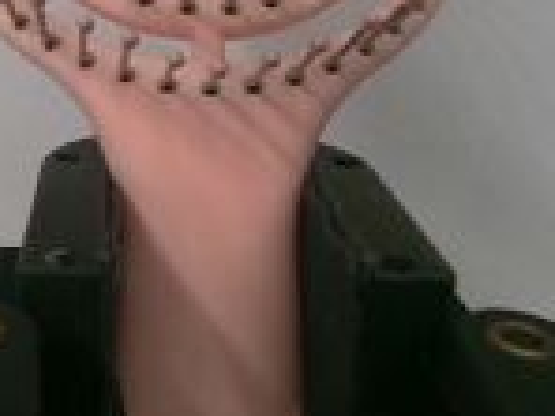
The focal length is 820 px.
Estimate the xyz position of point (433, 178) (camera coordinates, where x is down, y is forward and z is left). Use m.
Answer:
(-0.007, 0.191, -0.033)

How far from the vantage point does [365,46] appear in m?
0.082

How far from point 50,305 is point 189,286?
0.015 m

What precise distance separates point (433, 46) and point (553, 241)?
54mm

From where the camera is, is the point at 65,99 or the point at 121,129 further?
the point at 65,99

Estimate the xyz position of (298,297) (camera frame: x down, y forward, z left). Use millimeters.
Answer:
(9, 86, -2)

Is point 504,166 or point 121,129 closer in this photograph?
point 121,129

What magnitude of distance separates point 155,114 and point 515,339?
0.120 ft

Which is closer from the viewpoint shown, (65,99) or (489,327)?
(489,327)

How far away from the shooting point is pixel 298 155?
8.3 centimetres

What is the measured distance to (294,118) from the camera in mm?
81

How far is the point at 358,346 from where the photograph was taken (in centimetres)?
7.4

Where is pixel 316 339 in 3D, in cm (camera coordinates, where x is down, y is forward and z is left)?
(1.2, 8.2, -0.3)

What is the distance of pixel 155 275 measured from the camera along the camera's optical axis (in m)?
0.080

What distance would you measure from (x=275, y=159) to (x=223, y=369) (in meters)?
0.021

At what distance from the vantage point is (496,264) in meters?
0.184

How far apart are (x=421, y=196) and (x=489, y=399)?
0.125 m

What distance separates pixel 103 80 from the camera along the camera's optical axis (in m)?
0.076

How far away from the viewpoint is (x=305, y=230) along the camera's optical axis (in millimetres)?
84

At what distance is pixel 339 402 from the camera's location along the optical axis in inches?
3.06
